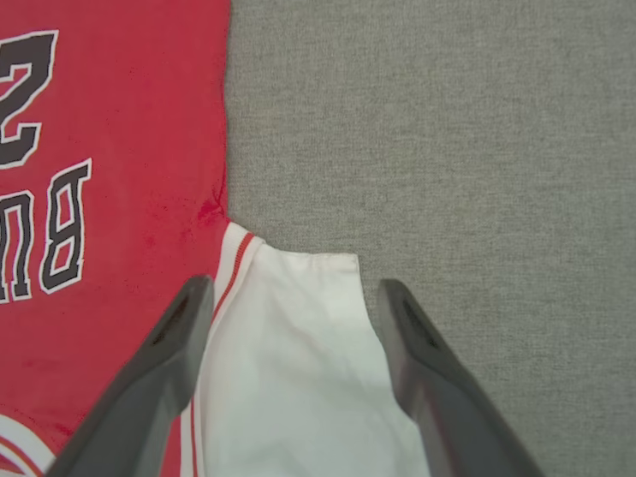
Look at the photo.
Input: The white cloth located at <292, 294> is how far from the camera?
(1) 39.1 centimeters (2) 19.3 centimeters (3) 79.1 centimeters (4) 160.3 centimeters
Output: 2
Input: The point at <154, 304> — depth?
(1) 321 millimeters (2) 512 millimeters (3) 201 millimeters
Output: 3
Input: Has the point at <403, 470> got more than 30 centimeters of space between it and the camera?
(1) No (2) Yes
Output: 1
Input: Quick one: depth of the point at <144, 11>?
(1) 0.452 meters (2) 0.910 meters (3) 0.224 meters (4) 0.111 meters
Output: 3
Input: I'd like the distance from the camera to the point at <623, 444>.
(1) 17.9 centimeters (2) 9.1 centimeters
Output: 1
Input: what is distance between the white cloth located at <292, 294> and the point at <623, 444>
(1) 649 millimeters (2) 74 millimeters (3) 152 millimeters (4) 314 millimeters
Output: 3
